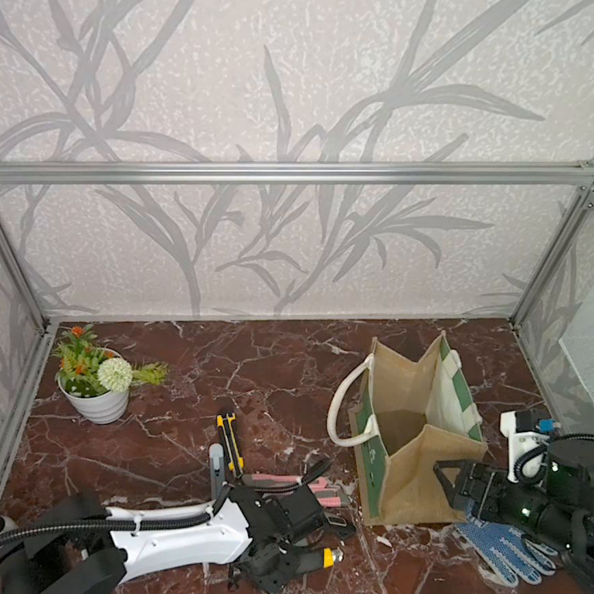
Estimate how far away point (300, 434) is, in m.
1.030
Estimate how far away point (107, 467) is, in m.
0.981
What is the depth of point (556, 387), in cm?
114.3
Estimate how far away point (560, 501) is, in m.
0.526
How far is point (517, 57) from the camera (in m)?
0.833
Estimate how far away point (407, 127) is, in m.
0.918
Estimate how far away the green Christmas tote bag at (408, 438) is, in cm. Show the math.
Edges: (402, 353), (415, 522)
Actual size ≈ 30.1 cm
Size in pixels = sqrt((415 - 402)^2 + (522 - 353)^2) = 169 px
Focal length ≈ 500 px
Depth = focal length * actual size / size in pixels = 500 * 30.1 / 169 = 89.1 cm
